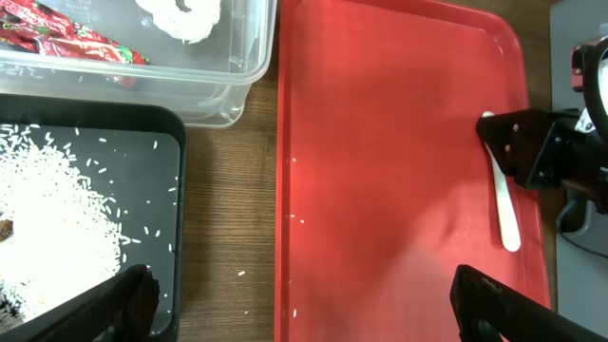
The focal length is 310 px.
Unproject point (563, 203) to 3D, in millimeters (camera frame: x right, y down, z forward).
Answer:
(318, 39, 373)

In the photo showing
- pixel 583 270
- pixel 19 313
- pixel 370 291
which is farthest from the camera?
pixel 583 270

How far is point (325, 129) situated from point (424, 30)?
0.580ft

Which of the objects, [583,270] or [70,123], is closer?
[70,123]

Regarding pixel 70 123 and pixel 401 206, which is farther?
pixel 401 206

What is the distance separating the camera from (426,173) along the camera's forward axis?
32.8 centimetres

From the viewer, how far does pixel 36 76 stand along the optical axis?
18.2 cm

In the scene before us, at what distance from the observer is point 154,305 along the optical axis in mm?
95

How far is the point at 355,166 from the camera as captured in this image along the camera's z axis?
0.308 m

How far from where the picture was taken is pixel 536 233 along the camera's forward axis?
34.2 centimetres

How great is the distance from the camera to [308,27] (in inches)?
12.50

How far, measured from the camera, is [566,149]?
26.0cm

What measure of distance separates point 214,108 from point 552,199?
40.3cm

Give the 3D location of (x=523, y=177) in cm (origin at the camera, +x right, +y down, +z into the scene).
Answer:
(19.7, 0.4, 27.4)

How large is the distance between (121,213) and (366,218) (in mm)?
217

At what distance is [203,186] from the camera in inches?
10.65

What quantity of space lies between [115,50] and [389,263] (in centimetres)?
31.1
